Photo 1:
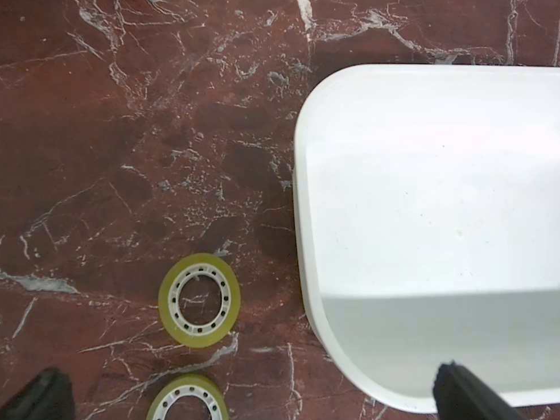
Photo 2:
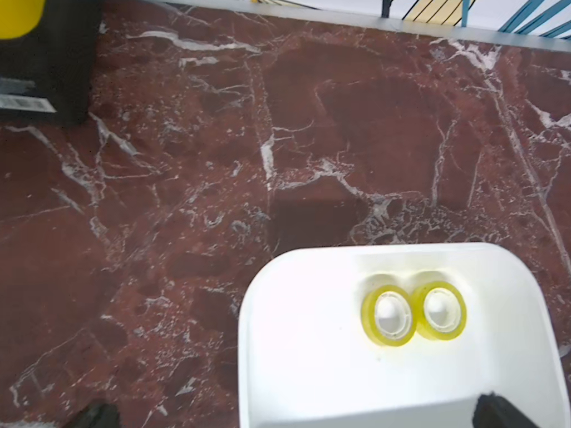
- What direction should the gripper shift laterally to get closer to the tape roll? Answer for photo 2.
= right
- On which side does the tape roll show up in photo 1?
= left
